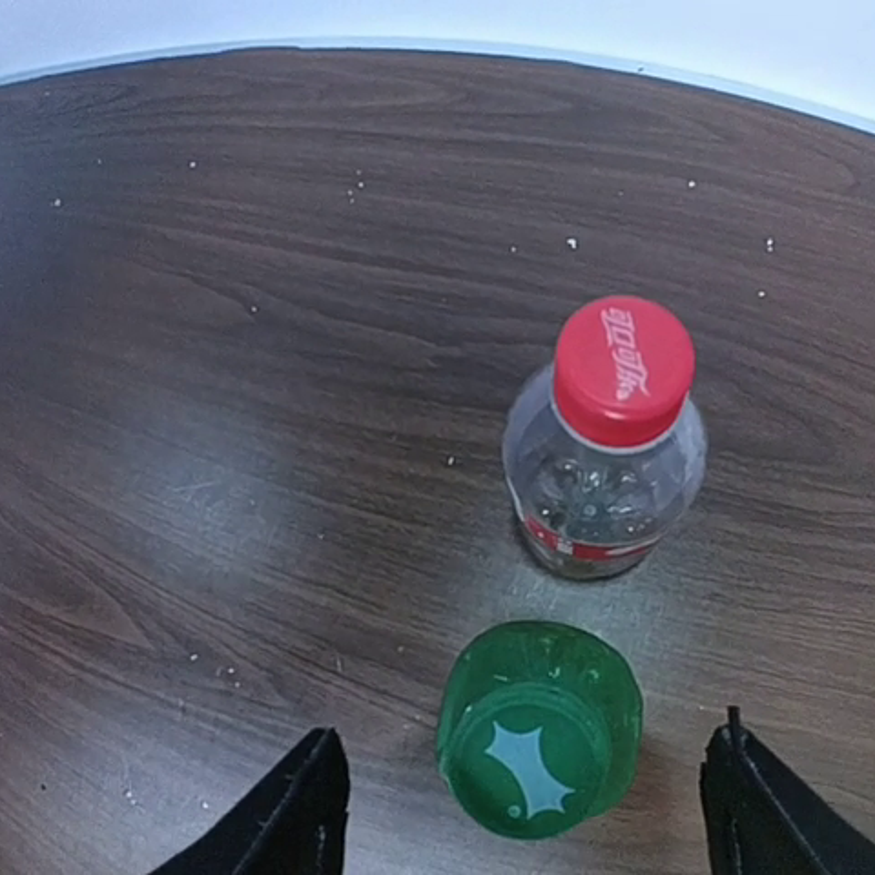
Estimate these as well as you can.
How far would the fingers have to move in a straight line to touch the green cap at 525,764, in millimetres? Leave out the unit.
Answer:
7
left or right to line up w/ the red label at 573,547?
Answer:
right
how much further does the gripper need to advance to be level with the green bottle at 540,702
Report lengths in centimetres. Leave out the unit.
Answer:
1.4
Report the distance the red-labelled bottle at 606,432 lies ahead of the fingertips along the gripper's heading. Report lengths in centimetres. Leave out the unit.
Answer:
5.7
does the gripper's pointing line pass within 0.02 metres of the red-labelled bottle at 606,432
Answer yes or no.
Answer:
No
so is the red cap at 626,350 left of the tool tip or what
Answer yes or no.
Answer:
No
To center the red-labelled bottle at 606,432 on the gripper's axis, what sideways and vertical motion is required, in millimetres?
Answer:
right 17 and up 35
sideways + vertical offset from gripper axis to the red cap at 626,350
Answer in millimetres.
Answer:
right 21 and up 52
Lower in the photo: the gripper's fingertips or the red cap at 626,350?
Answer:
The gripper's fingertips
